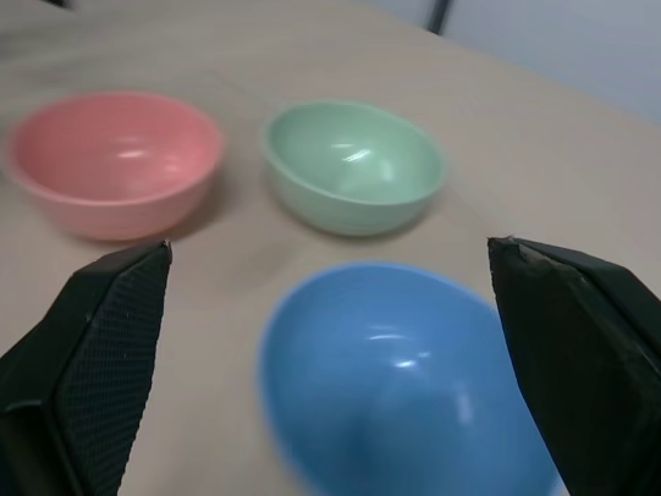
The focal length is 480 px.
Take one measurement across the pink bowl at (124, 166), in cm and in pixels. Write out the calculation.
Physical span: about 11.9 cm
Opposite edges: (4, 166), (216, 166)
Apparent span = 216 - 4 = 212 px
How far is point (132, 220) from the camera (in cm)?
27.3
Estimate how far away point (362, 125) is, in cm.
38.7
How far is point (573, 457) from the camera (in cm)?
7.0
